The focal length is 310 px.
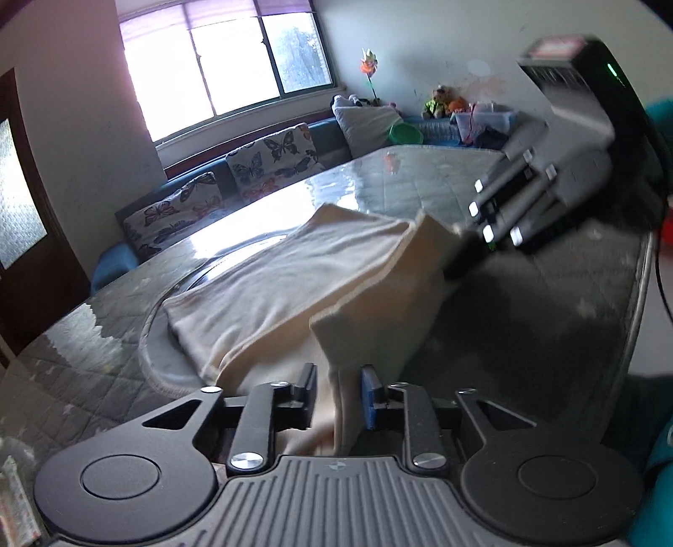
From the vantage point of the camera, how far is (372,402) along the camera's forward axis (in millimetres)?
110

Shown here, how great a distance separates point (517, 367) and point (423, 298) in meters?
0.079

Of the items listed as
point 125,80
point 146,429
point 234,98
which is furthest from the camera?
point 234,98

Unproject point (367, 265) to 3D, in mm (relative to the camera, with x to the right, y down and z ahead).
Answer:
(27, -30, 316)

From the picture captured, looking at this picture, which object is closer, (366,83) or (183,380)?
(183,380)

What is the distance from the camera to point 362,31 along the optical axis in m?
2.149

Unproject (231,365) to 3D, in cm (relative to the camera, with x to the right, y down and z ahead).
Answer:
(-7.6, 5.0, 20.8)

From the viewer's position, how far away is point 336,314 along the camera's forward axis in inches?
6.75

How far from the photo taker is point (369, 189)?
53.6cm

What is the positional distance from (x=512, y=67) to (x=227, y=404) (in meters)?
2.446

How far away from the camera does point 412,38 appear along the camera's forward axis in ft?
6.209

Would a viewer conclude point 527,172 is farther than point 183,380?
No

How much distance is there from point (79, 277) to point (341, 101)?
2331 millimetres

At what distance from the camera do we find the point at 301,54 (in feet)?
8.239

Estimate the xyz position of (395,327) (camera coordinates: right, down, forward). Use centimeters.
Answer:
(3.3, 2.0, 18.5)

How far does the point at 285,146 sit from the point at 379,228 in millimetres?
1777

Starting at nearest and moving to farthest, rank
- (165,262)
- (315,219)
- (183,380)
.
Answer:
(183,380), (315,219), (165,262)

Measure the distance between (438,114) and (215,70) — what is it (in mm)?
1990

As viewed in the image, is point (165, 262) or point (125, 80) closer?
point (165, 262)

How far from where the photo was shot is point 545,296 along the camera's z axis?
0.220 metres

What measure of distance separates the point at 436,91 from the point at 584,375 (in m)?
2.576

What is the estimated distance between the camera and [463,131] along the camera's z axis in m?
1.881

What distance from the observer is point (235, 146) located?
2219mm
